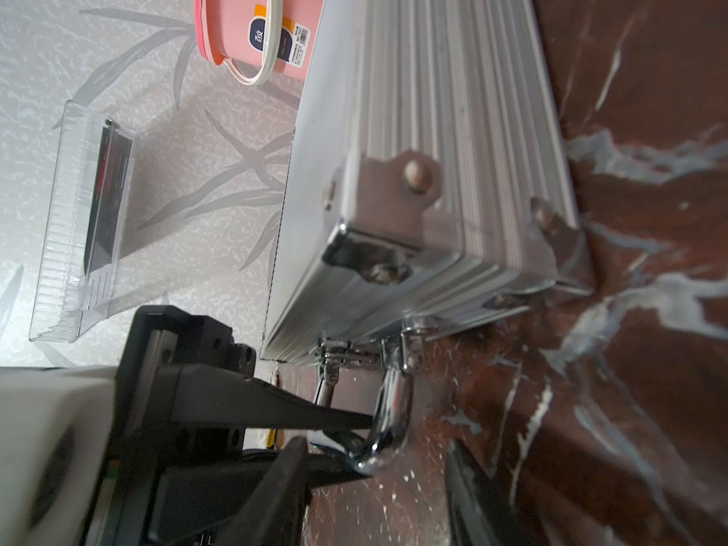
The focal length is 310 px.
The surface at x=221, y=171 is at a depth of 63.9 centimeters.
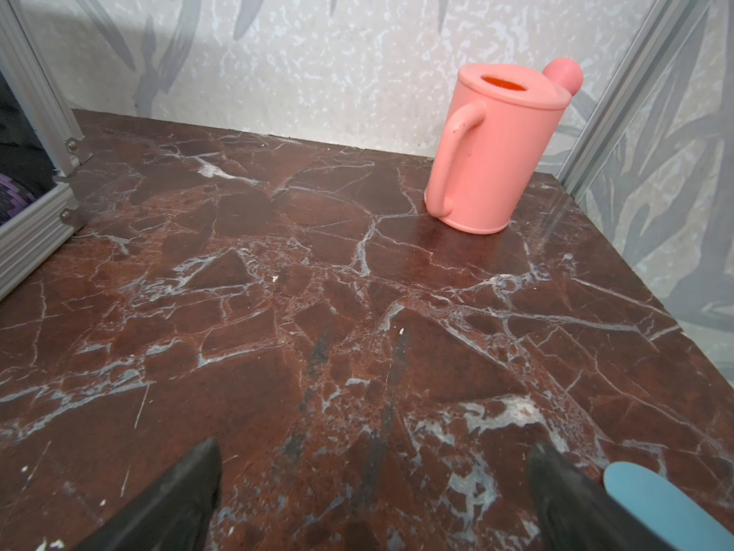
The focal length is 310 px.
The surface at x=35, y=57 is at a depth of 20.5 centimeters.
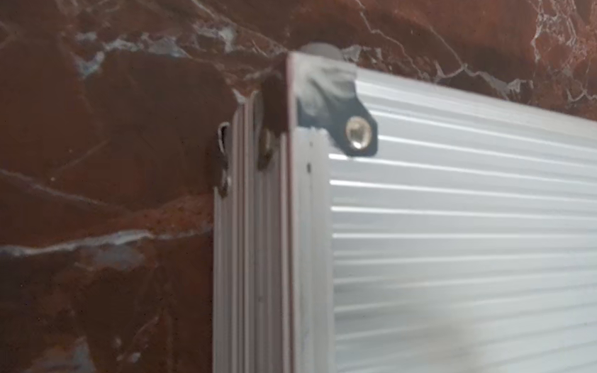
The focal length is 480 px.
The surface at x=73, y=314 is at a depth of 13.4 centimeters.
